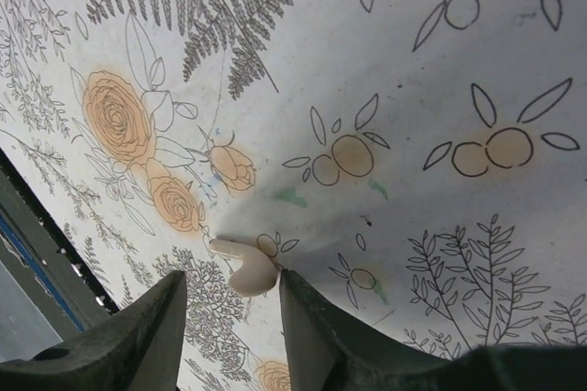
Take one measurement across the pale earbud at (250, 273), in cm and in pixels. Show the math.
True size ≈ 2.2 cm
Endpoints: (235, 242), (261, 294)
Apparent size = √((261 − 235)² + (294 − 242)²) = 58 px
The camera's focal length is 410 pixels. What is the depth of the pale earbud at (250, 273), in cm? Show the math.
Distance from the camera = focal length × true size ÷ apparent size = 410 × 2.2 ÷ 58 = 15.6 cm
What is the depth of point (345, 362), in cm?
6.8
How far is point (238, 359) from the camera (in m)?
0.208
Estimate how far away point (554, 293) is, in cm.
10.0
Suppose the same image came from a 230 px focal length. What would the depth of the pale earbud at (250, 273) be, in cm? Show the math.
Distance from the camera = focal length × true size ÷ apparent size = 230 × 2.2 ÷ 58 = 8.7 cm
